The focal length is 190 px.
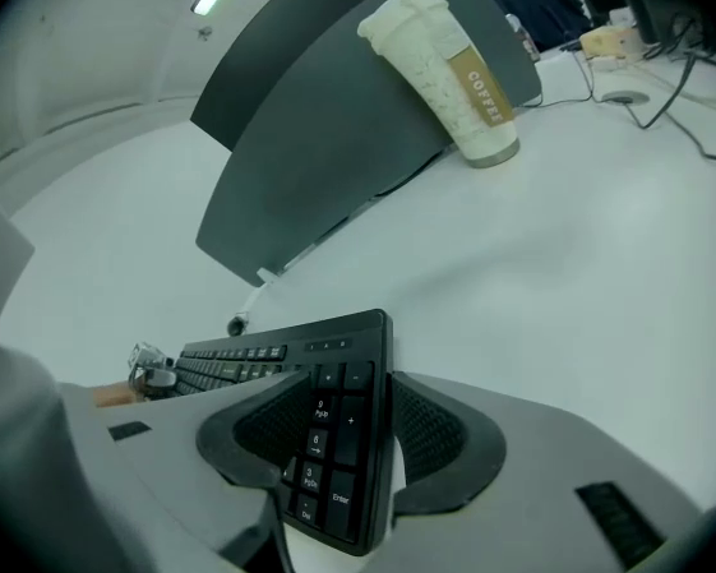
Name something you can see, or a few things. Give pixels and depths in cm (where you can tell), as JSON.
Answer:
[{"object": "cream paper cup", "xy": [447, 70]}, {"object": "dark grey curved panel", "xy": [322, 129], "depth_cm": 23.6}]

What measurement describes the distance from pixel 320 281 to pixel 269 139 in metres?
0.250

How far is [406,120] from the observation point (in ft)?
0.716

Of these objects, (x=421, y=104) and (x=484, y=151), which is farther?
(x=421, y=104)

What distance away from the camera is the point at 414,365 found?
0.121 m

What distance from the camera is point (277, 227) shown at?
0.386 metres

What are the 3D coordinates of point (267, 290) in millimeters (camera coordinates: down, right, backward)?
(13, -266, -537)

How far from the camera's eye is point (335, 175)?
29.4 centimetres

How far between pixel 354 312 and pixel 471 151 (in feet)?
0.715

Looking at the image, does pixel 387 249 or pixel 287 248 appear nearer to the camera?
pixel 387 249

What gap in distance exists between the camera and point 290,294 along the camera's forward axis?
0.369 meters

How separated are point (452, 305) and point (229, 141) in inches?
22.72

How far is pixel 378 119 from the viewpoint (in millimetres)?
221

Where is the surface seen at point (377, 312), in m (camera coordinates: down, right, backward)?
(0.017, 0.013, -0.131)

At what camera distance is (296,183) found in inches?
12.12

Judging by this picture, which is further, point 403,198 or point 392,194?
point 392,194

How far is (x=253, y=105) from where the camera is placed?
0.289 meters

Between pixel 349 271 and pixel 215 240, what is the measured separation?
415mm
